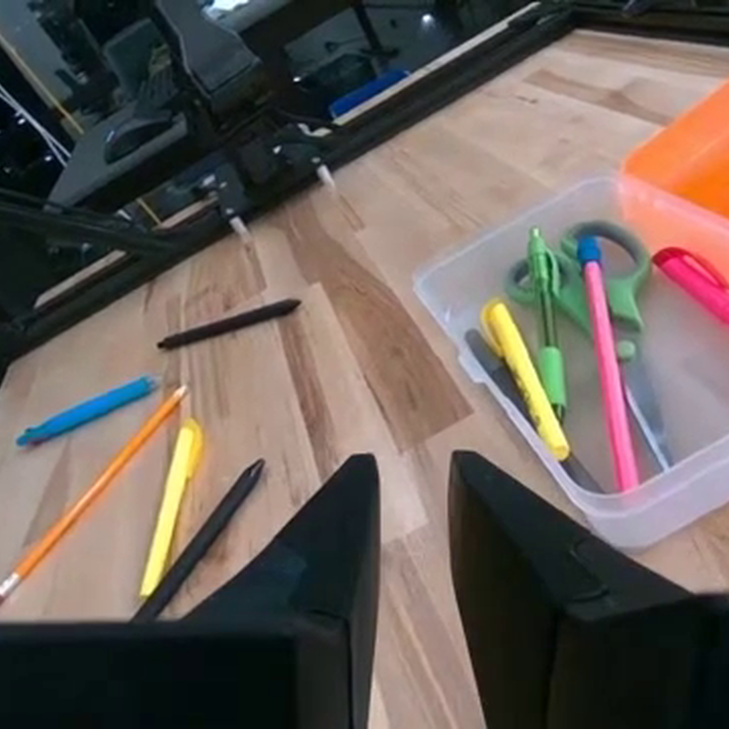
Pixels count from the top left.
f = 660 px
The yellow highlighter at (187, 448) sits 13 inches from the gripper's fingertips.
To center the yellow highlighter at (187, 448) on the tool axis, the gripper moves 4 inches to the left and 6 inches down.
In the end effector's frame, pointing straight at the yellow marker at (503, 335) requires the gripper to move down.
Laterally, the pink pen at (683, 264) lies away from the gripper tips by 6 inches to the right.
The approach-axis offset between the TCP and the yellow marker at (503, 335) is 9 inches.
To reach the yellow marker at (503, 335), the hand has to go right.
